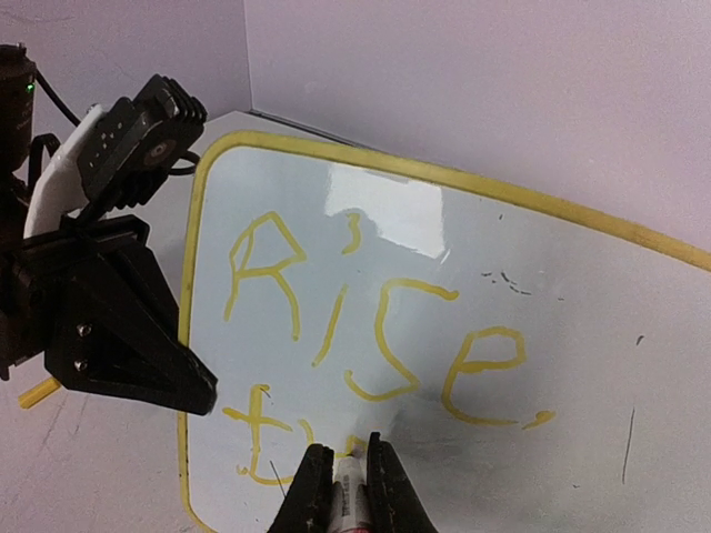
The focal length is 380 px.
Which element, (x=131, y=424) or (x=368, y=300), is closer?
(x=368, y=300)

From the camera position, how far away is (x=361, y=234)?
0.391 ft

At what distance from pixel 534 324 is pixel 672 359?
0.177ft

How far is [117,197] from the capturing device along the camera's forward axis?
132 millimetres

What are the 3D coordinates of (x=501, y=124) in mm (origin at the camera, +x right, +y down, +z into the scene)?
(198, -183, 441)

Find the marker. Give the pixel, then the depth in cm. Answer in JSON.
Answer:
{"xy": [348, 496], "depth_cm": 7.5}

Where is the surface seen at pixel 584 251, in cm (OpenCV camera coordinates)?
(7.0, -0.5, 9.8)

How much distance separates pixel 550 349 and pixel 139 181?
16.3 cm

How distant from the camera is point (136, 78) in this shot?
49.8 centimetres

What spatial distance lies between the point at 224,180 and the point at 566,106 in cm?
41.6

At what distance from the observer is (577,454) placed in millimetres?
108

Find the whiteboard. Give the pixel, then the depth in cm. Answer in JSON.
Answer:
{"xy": [556, 289], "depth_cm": 10.3}

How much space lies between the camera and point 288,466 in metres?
0.15

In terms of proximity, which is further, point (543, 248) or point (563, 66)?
point (563, 66)

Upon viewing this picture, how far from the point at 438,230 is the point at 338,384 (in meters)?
0.06

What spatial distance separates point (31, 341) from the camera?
0.12 metres

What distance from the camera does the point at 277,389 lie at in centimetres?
14.0

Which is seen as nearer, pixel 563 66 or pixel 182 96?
pixel 182 96

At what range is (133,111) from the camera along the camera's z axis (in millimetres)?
114
